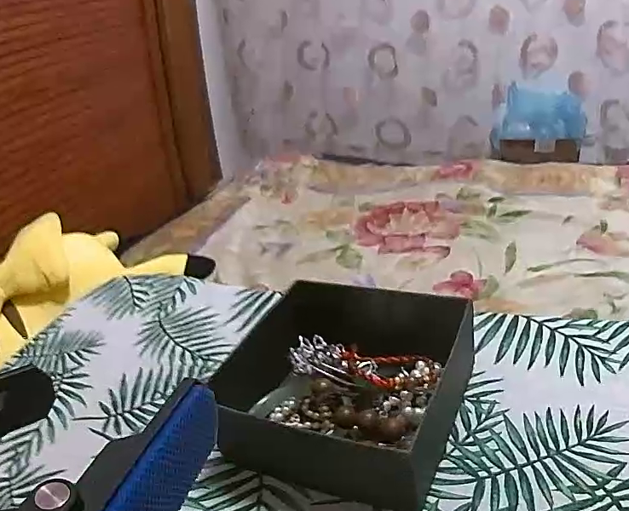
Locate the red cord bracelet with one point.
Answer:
(385, 362)

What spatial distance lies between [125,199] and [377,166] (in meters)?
0.739

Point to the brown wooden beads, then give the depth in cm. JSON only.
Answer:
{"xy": [347, 416], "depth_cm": 28.1}

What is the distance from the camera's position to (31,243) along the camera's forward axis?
752 mm

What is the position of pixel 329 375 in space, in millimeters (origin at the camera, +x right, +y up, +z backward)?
(8, -73, -316)

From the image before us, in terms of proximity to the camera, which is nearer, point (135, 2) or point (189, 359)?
point (189, 359)

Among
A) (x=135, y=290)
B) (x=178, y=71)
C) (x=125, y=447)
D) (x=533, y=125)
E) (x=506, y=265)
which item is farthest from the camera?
(x=533, y=125)

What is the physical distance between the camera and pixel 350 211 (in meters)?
1.337

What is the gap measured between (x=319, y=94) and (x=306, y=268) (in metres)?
1.363

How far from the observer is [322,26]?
2.095 meters

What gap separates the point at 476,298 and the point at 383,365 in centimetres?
58.8

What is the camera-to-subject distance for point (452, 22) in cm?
189.2

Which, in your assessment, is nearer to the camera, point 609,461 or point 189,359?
point 609,461

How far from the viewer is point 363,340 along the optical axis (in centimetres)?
36.0

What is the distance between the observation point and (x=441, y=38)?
1.938m

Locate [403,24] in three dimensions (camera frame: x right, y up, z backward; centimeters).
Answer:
(33.0, 93.8, -196.4)

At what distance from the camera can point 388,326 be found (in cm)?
34.7

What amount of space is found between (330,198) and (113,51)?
2.330ft

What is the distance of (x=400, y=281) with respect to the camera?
98.6 centimetres
